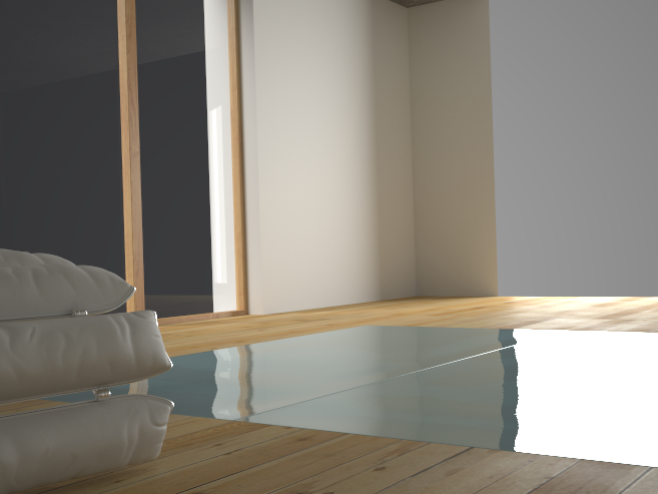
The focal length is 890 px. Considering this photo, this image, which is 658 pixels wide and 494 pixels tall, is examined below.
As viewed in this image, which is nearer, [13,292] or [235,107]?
[13,292]

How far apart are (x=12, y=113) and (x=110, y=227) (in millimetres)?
849

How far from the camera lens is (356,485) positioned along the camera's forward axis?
1525mm

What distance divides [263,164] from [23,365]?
177 inches

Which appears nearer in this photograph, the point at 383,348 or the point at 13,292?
the point at 13,292

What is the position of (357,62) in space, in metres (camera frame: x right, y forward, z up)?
(0.22, 6.88, 1.42)

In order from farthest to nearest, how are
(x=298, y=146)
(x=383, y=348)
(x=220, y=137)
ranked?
(x=298, y=146), (x=220, y=137), (x=383, y=348)

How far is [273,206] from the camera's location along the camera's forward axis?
595 centimetres

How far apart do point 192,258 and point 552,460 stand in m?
4.04

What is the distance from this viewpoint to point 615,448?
175 centimetres

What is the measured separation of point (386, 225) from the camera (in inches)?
283

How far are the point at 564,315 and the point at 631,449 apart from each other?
342cm

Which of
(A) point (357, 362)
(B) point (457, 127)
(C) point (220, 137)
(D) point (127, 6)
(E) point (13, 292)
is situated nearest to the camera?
(E) point (13, 292)

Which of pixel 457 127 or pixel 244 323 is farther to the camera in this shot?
pixel 457 127

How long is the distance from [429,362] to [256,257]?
284 centimetres

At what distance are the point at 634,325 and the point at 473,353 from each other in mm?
1337

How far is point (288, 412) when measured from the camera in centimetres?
224

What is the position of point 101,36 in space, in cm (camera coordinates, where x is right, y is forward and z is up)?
(-127, 494, 117)

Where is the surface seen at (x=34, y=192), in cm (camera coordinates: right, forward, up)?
(-151, 453, 28)

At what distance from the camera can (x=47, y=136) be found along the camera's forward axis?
461 cm

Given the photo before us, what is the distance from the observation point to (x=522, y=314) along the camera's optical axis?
17.2 ft

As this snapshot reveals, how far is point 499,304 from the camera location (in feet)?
20.4

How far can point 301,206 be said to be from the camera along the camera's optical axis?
20.4ft
